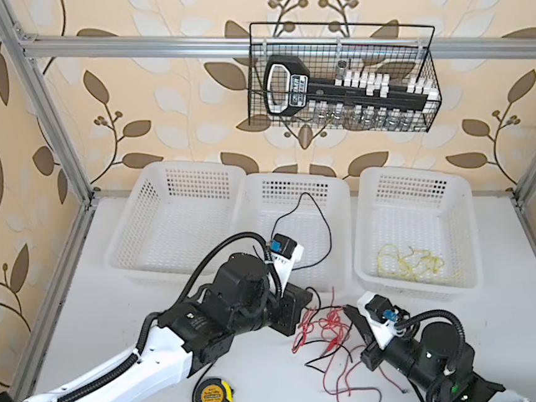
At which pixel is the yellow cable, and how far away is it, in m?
(418, 265), 1.058 m
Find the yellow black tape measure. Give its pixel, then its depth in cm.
(215, 397), 85.2 cm
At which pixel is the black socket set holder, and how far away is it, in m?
(289, 86), 0.853 m
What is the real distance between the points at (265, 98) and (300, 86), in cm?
7.2
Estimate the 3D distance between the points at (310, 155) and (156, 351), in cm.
76.0
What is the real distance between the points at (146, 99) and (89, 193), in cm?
35.4
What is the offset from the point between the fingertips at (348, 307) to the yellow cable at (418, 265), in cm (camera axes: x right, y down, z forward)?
20.3, -5.9, 25.5
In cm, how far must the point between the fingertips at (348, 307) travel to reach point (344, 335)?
9.5
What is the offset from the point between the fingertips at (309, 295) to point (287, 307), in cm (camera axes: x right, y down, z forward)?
-4.1, 0.6, -9.9
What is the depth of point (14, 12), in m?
0.899
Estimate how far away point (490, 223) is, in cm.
117.3
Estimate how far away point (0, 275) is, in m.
0.917
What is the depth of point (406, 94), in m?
0.839
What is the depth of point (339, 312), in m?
0.817
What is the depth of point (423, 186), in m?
1.141
